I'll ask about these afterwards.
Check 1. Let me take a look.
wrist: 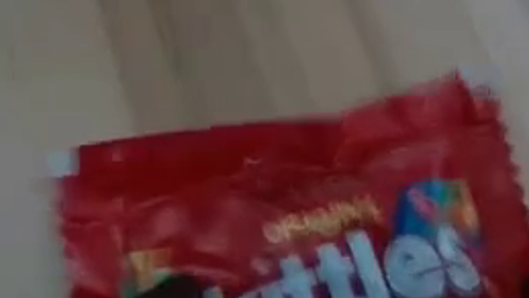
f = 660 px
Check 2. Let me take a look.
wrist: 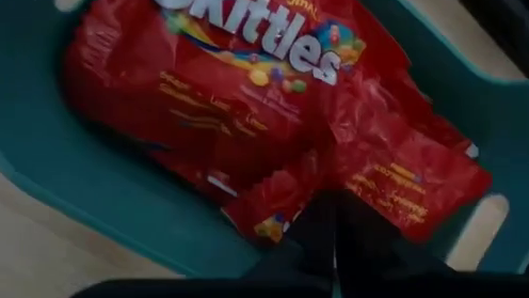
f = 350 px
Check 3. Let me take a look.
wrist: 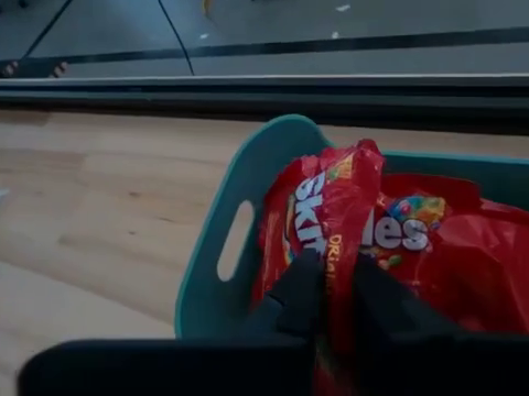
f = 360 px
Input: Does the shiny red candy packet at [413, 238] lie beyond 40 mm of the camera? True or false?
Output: true
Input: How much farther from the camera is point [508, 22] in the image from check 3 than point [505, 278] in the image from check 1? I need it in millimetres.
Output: 1021 mm
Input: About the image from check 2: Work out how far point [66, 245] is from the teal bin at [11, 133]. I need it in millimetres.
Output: approx. 67 mm
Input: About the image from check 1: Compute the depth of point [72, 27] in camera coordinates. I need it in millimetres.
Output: approx. 134 mm
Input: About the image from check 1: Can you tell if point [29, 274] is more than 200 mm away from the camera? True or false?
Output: false
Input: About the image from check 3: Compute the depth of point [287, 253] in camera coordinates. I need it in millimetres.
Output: approx. 110 mm
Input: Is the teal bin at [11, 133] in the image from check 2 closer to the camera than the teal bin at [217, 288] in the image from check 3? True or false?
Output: true
